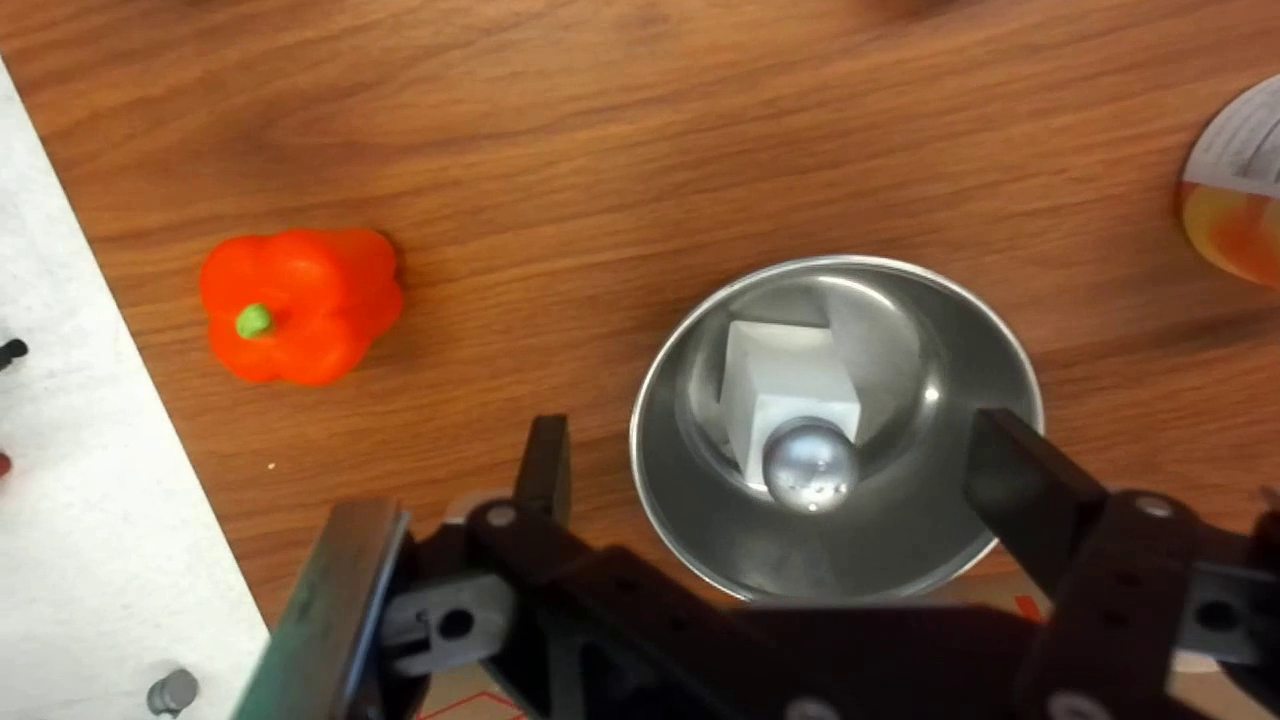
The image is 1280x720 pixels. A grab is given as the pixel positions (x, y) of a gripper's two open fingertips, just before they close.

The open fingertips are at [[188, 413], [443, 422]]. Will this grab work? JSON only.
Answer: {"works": false, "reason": "misses"}

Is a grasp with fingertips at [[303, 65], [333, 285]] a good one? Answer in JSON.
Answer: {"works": false, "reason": "finger_hits_object"}

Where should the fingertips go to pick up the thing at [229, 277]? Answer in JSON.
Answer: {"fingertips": [[279, 201], [309, 395]]}

